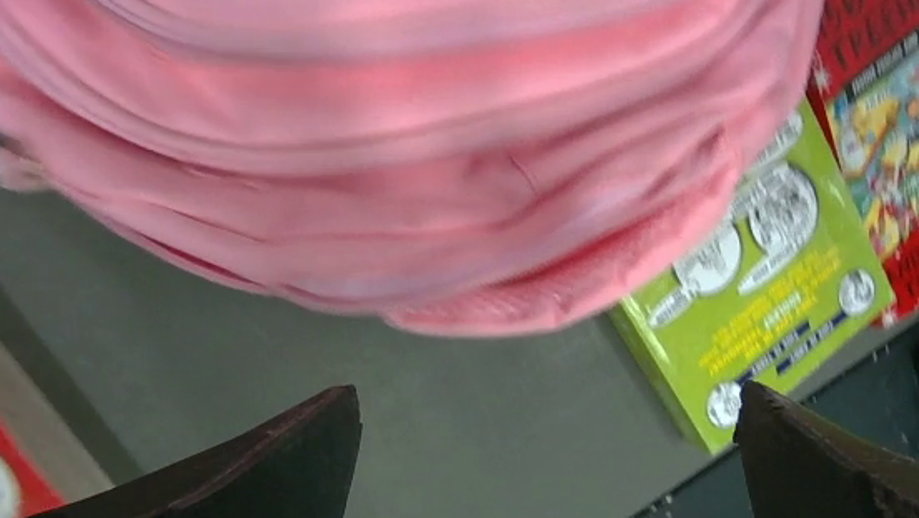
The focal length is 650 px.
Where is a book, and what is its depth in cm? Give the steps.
Position in the image: (786, 282)
Endpoints: (659, 390), (851, 198)
Span in pixels = √((851 - 659)² + (390 - 198)²) = 272 px
Actual span ≈ 13.6 cm
Depth = focal length × actual span / span in pixels = 650 × 13.6 / 272 = 32.5 cm
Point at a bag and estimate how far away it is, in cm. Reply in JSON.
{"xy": [330, 115], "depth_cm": 17.6}
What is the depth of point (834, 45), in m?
0.314
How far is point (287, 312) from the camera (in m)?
0.255
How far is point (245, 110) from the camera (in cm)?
16.9
